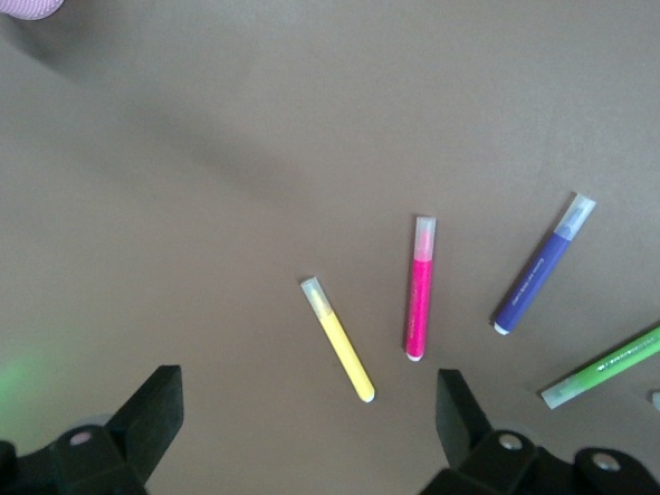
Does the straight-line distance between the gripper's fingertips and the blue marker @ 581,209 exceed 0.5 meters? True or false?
False.

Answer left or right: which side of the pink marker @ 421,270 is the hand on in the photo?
Left.

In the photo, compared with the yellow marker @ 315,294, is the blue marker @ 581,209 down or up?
Up.

